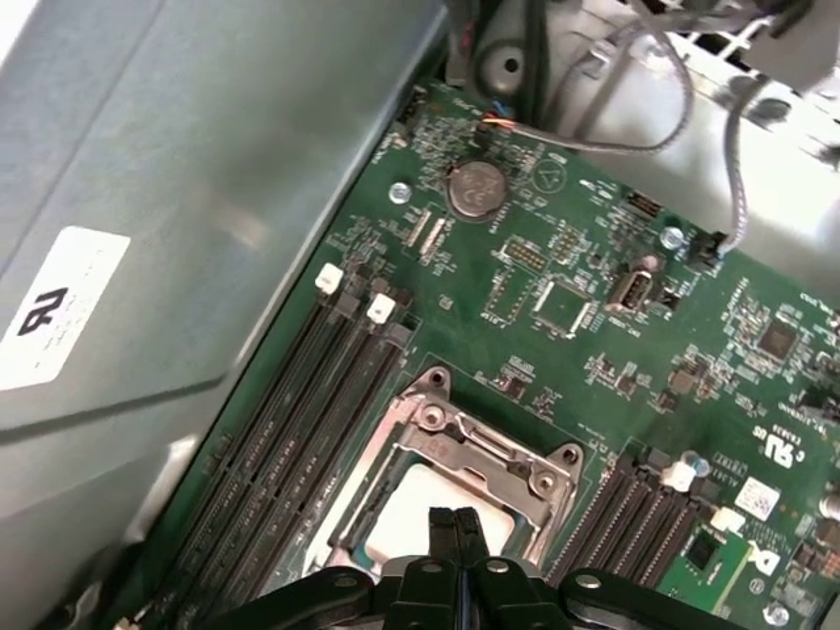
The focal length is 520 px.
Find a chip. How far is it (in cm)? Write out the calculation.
Position in the image: (777, 341)
Opposite edges: (769, 355), (787, 324)
Span in the image = √((787 - 769)² + (355 - 324)²) = 36 px
True span ≈ 1.3 cm
Distance from the camera = focal length × true span / span in the image = 520 × 1.3 / 36 = 18.8 cm
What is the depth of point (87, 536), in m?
0.157
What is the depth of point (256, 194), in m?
0.132
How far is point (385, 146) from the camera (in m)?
0.194
